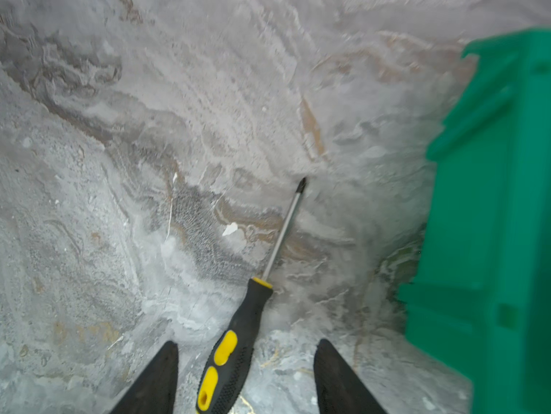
the green bin @ 506,298 separation from fingertips: 3.6 in
the screwdriver @ 227,368 separation from fingertips: 2.5 in
